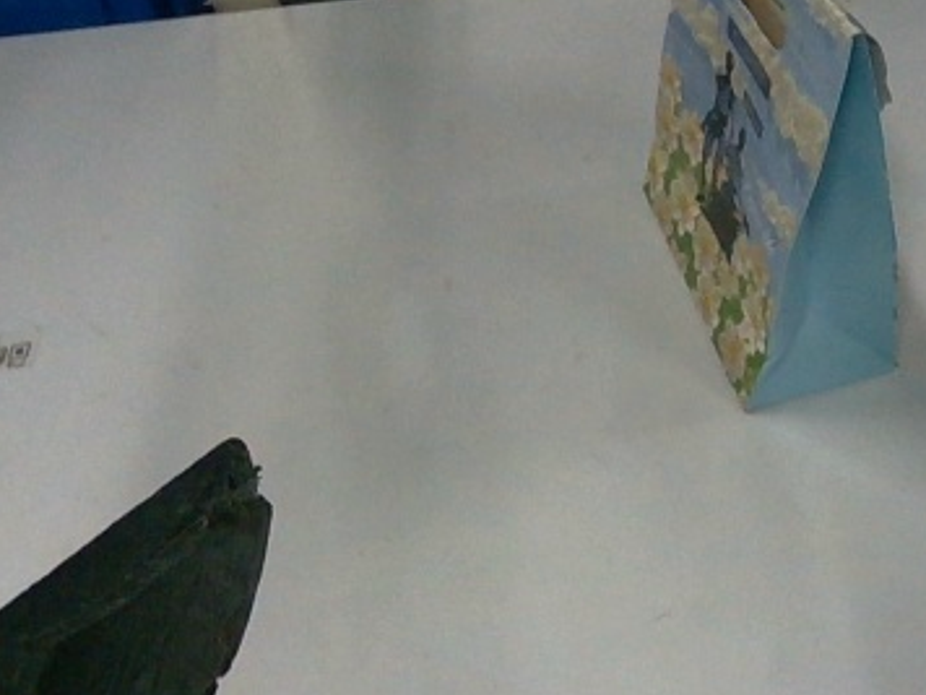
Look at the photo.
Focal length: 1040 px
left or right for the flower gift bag Right.
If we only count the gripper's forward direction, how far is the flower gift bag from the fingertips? About 20.6 centimeters.
